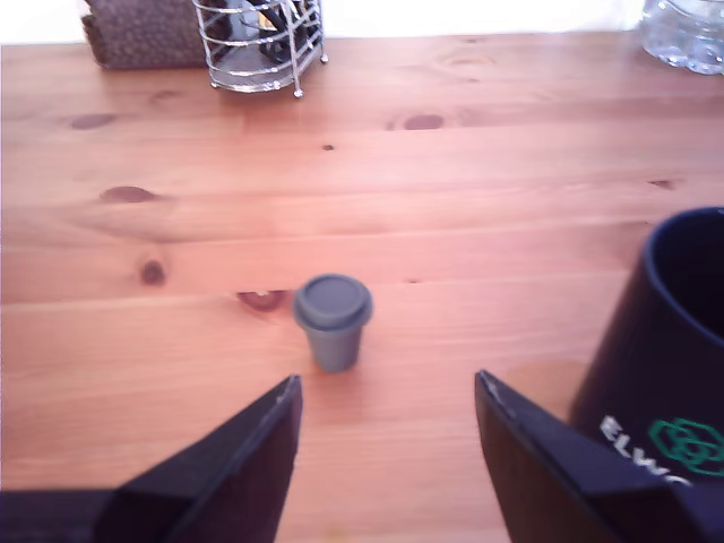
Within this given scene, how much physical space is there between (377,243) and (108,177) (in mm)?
212

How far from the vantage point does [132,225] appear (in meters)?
0.337

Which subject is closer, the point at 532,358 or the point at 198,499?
the point at 198,499

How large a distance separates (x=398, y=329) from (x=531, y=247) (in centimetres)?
11.1

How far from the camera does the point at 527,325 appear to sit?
27.4 cm

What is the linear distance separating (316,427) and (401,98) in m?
0.349

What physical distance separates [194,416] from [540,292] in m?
0.195

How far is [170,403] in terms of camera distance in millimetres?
238

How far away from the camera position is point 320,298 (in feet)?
0.750

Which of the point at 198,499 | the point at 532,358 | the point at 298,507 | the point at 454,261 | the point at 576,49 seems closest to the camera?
the point at 198,499

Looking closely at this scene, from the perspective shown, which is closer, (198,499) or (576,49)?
(198,499)

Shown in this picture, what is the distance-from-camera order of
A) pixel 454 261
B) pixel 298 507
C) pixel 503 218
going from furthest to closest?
pixel 503 218 > pixel 454 261 > pixel 298 507

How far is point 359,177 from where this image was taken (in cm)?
38.1

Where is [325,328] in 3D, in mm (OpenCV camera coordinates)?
(-17, 23, 220)

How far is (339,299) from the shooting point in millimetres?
228

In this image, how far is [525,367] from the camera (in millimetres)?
254

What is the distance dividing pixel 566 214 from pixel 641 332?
0.196 meters

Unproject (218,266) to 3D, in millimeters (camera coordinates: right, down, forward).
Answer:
(-88, -6, 307)

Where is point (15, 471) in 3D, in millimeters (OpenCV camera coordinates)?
(-146, 81, 213)

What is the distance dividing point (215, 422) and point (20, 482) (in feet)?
0.260

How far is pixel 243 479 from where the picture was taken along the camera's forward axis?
88 millimetres

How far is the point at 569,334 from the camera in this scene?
0.269 m

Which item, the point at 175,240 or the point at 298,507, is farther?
the point at 175,240
